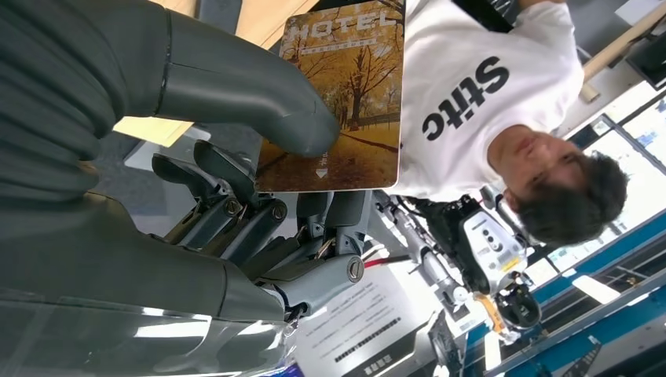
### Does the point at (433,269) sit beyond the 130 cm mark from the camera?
yes

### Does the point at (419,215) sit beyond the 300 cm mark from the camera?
no

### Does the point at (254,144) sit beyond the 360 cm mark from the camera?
no

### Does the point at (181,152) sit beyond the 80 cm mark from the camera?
yes

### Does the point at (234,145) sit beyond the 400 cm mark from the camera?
no

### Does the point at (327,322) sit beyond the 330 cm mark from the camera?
yes

